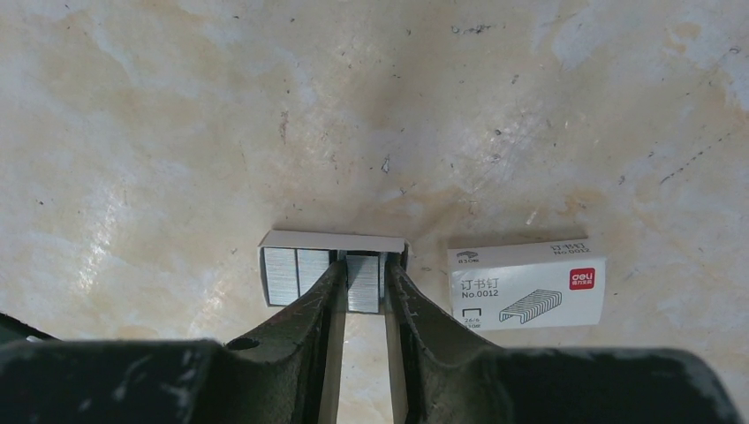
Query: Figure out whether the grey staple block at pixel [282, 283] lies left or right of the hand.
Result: left
